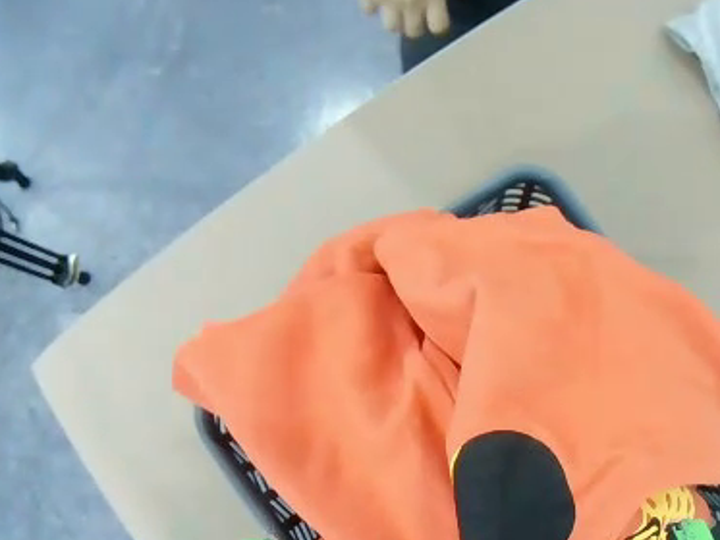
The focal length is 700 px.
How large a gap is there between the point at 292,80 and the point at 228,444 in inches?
47.75

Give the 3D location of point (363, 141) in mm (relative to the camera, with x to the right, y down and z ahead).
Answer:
(2, -90, 489)

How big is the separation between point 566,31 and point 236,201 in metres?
0.271

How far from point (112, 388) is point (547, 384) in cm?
35.4

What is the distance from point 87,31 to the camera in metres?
1.552

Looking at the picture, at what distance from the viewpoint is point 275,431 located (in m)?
0.285

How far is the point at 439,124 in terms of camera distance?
0.485m

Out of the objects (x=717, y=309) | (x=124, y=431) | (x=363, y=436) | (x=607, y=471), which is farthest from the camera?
(x=124, y=431)

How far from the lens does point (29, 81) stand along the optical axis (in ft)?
5.093

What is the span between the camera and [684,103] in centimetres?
46.8

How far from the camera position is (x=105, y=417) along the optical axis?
0.474 m

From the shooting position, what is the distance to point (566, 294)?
0.240 metres

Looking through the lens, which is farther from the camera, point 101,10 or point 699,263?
point 101,10

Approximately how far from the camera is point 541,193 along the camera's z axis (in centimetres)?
34.7

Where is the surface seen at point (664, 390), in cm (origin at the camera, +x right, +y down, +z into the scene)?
(9.7, 3.8, 20.7)

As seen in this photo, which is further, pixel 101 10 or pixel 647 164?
pixel 101 10

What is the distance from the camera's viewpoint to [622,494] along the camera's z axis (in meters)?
0.190

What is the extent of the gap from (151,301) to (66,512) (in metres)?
1.116

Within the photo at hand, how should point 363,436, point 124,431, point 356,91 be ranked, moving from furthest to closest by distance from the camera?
point 356,91, point 124,431, point 363,436

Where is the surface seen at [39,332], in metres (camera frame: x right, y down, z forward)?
(-0.713, 0.124, 1.437)

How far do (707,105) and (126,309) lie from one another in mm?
450

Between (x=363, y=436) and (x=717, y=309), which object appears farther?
(x=717, y=309)
